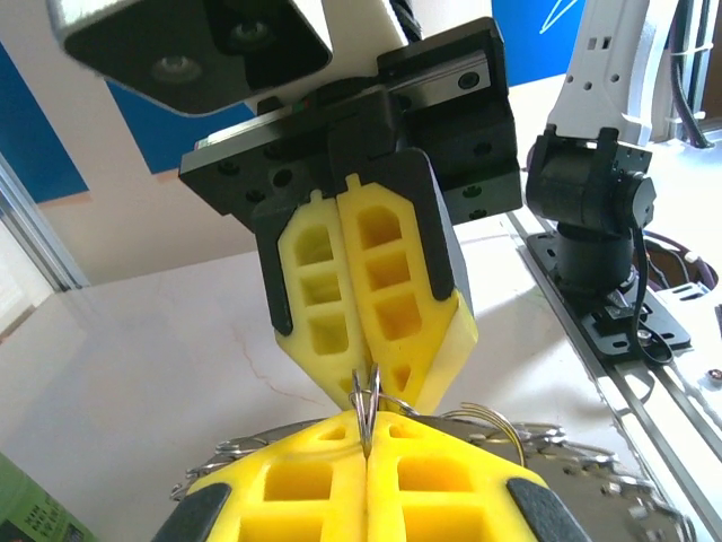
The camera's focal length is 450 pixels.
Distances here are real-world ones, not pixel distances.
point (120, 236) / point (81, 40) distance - 774 mm.
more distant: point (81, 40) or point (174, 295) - Point (174, 295).
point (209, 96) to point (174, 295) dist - 565 mm.
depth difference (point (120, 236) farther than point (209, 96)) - 654 mm.
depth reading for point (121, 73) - 85 mm.
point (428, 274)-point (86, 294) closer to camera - Point (428, 274).
